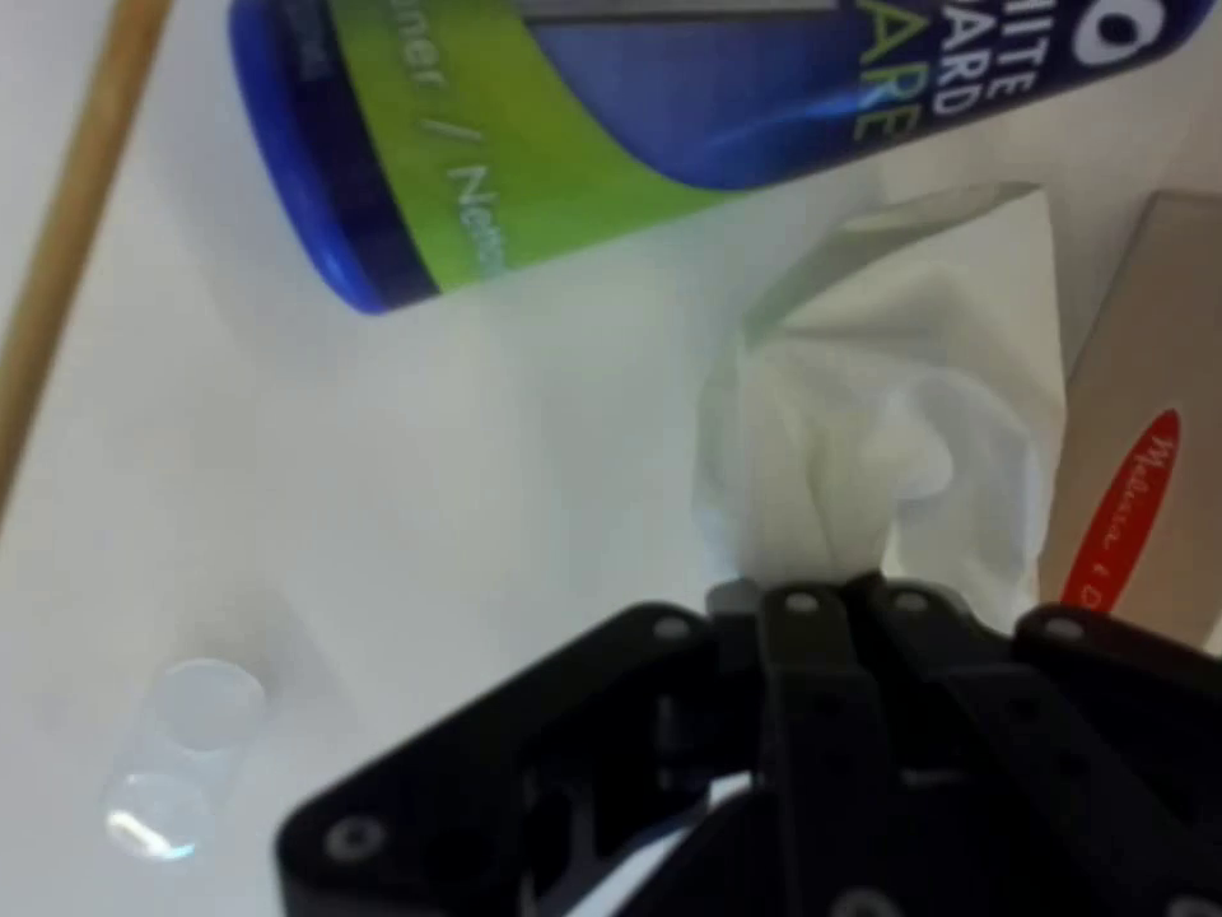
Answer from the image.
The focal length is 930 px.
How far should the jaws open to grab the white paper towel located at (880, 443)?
6.1 cm
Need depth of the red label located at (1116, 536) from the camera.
19.0 cm
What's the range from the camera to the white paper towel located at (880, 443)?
14.9 cm
